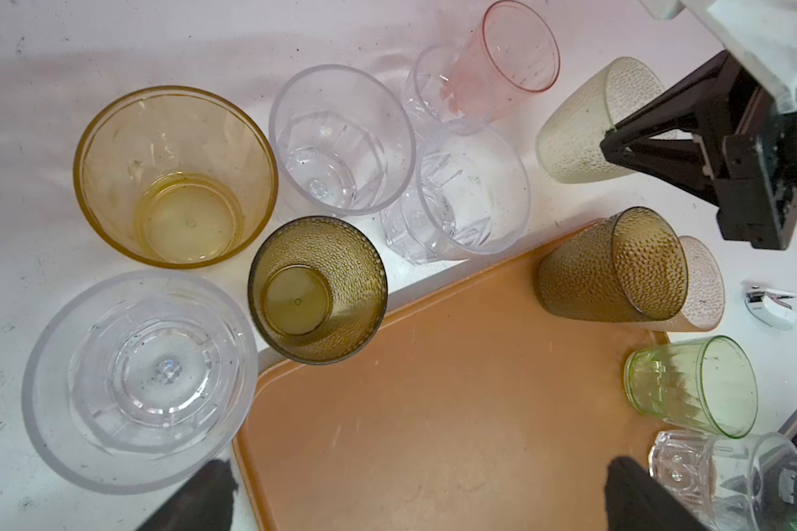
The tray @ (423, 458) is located 9 inches from the end effector's fingertips.
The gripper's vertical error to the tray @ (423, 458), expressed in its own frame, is 7 inches down.
